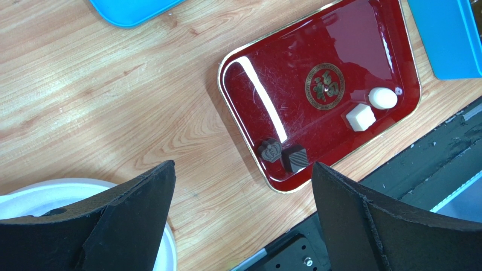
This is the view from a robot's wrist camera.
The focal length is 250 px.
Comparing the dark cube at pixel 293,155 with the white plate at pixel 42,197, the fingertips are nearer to the dark cube.
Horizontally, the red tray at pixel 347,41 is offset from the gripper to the right.
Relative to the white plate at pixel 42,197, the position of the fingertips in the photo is higher.
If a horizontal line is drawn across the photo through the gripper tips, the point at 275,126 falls above it.
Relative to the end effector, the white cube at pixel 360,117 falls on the right.
